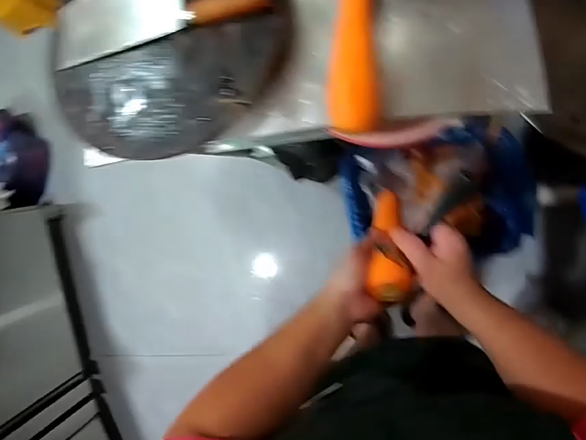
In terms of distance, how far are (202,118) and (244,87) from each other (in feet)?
0.200

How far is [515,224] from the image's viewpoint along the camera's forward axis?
2.393 ft

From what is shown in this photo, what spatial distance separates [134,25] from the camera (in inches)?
17.93

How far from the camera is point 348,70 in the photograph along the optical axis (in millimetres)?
426

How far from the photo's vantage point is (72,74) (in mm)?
495

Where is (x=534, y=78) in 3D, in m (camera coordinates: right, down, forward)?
(0.274, -0.166, 0.405)

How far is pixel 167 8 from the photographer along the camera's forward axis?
17.34 inches

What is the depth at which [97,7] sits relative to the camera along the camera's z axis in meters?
0.479

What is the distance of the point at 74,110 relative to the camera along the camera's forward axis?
502 millimetres

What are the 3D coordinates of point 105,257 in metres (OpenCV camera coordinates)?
(-0.689, 0.130, 1.430)

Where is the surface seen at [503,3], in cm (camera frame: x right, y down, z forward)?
(24.2, -25.7, 40.0)

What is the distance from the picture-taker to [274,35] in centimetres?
44.6

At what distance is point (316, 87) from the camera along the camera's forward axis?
479mm
